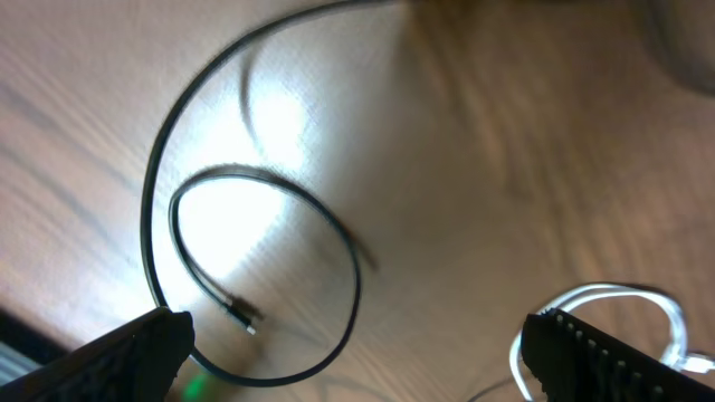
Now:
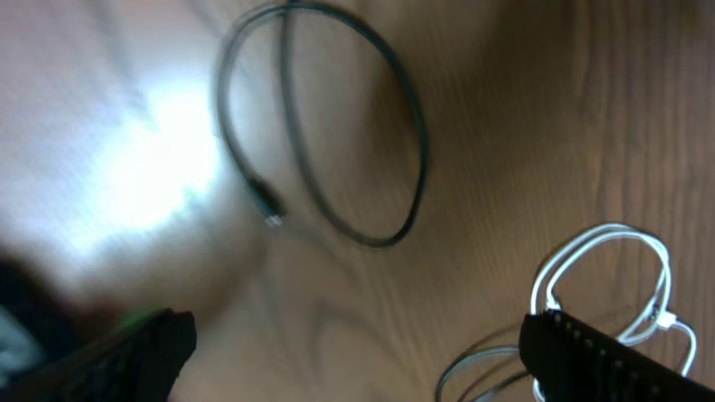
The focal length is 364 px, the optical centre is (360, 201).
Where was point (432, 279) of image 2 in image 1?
[411, 349]
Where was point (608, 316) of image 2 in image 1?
hidden
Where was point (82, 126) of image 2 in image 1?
[102, 282]
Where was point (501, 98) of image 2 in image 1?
[418, 200]
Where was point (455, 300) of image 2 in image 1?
[440, 363]
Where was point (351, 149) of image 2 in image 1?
[296, 264]
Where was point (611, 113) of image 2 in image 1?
[549, 187]
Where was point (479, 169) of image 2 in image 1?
[420, 260]
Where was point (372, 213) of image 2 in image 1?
[334, 308]
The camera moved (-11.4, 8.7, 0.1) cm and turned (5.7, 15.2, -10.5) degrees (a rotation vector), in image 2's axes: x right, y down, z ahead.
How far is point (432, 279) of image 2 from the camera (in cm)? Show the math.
Same point in image 1: (411, 349)
Lens distortion: small
Corrected for the turn = (411, 349) rotated by (-5.7, -15.2, 10.5) degrees = (281, 393)
Parallax in x = 281 - 432 = -151 px
Pixels from centre = 281 - 360 = -79 px
Depth = (focal length * move right - pixels from centre * move ahead) / parallax = (364 * (-11.4) - (-79) * 0.1) / (-151) = (-4149.6 - (-7.9)) / (-151) = -4141.7 / (-151) = 27.4 cm
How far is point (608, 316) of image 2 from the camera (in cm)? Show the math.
Same point in image 1: hidden, so can't triangulate
Depth by eye ≈ 30.6 cm
